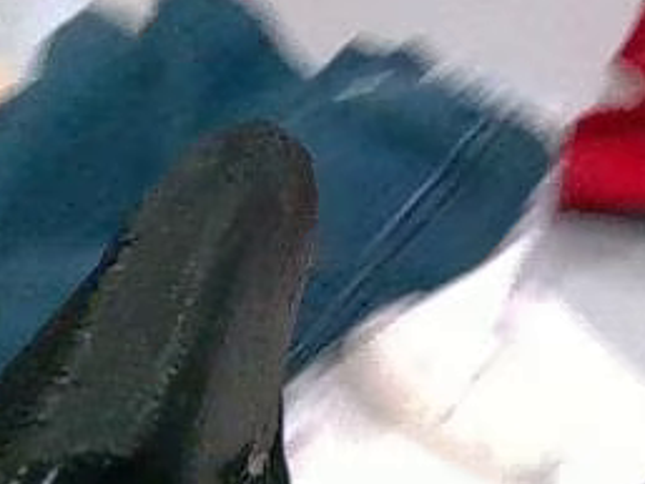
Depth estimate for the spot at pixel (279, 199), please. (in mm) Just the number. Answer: 89
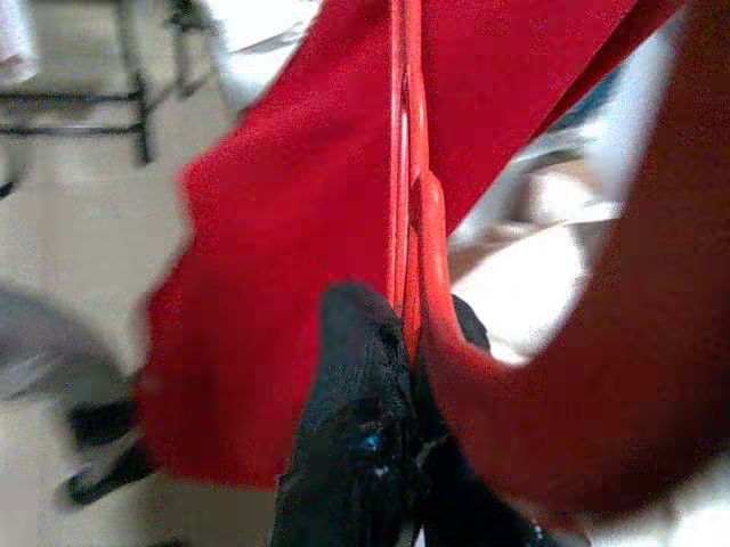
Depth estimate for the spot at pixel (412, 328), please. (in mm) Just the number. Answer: 84
